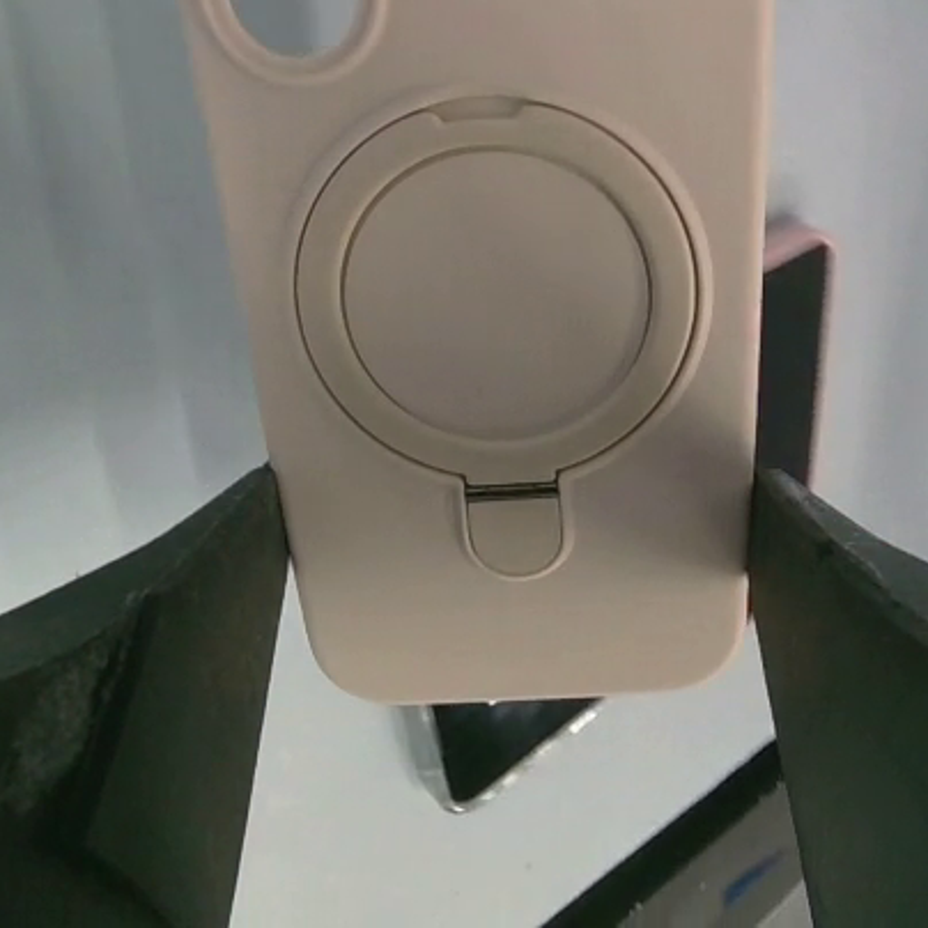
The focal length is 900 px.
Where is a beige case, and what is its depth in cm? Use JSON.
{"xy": [495, 203], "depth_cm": 12.1}
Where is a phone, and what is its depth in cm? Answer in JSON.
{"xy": [474, 745], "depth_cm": 25.4}
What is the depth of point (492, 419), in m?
0.133
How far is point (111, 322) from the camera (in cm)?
15.3
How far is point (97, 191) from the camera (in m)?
0.143
